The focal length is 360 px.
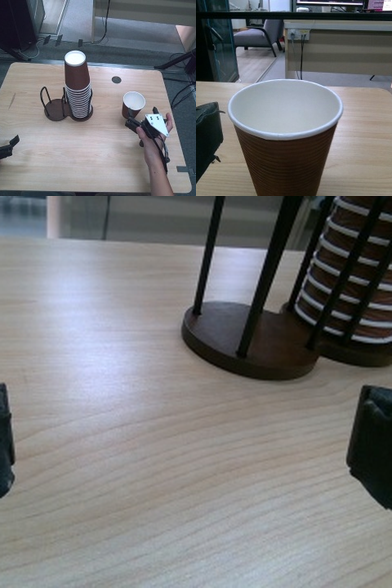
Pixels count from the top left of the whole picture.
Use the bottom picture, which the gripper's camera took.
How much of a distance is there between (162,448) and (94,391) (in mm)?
57

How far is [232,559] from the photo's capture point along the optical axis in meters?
0.139

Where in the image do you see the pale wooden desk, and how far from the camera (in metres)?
(108, 441), 0.173 metres

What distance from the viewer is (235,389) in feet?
0.783

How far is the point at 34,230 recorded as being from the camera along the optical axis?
107.30 inches

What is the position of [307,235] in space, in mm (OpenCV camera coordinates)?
(571, -811, 1938)

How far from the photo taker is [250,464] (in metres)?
0.185

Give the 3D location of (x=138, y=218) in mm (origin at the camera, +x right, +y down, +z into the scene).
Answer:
(-249, -744, 1492)

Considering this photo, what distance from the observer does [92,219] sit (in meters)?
1.401

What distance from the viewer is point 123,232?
149.7 cm

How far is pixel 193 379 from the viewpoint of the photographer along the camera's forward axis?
0.777 feet

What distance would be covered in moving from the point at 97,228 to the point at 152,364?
141.4 cm

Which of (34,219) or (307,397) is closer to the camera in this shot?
(307,397)

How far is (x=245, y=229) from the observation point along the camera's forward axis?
1779 millimetres

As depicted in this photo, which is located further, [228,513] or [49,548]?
[228,513]

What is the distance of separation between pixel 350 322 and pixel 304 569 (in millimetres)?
207

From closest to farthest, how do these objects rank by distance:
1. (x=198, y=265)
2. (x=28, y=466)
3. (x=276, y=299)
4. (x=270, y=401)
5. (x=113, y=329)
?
(x=28, y=466), (x=270, y=401), (x=113, y=329), (x=276, y=299), (x=198, y=265)

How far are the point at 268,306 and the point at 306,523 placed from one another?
0.857ft
